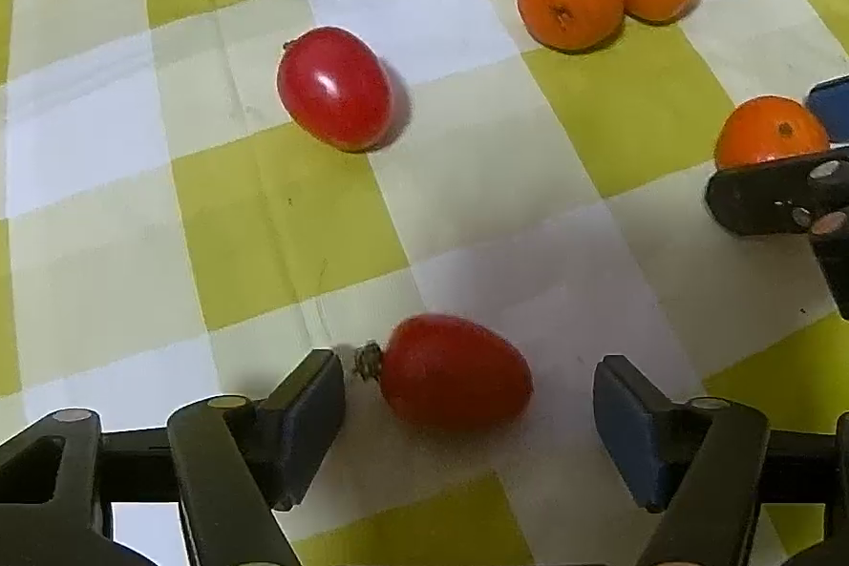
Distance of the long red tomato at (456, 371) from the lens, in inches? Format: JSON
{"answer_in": 5.7}
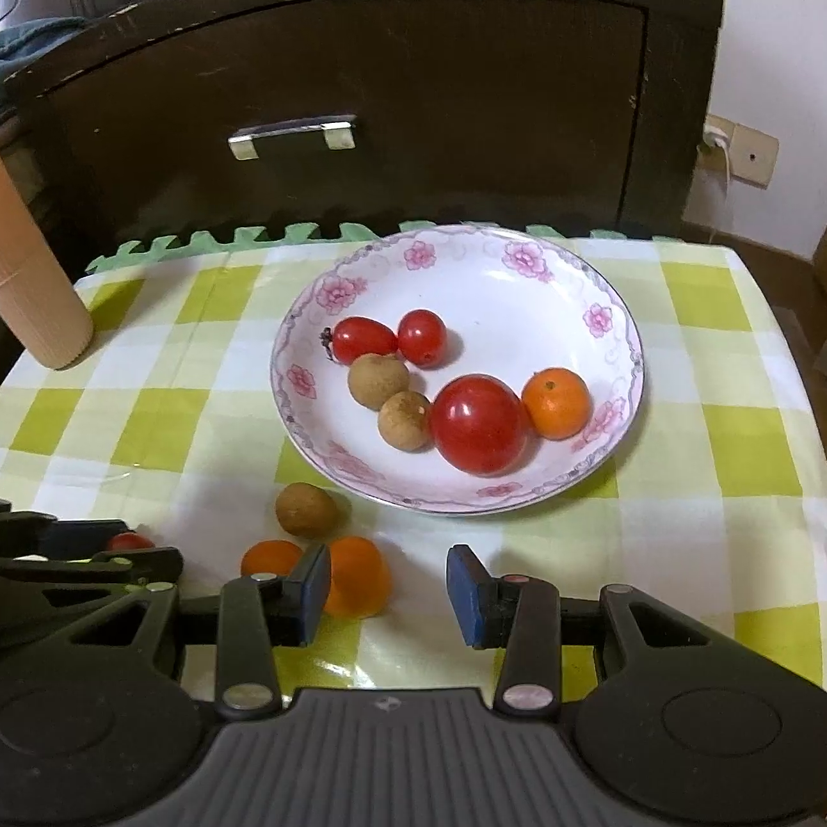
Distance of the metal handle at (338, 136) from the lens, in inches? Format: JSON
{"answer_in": 10.4}
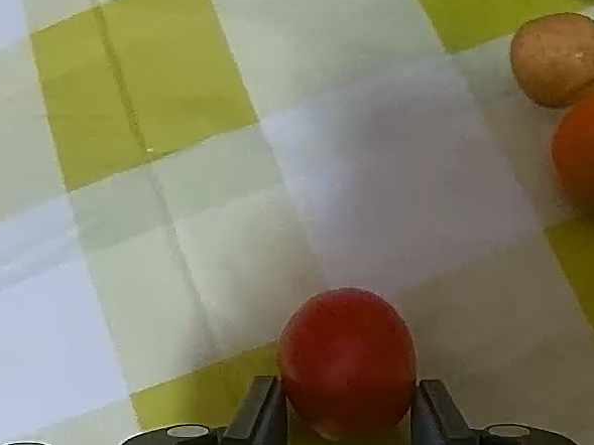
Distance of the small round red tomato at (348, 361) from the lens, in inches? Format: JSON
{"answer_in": 5.6}
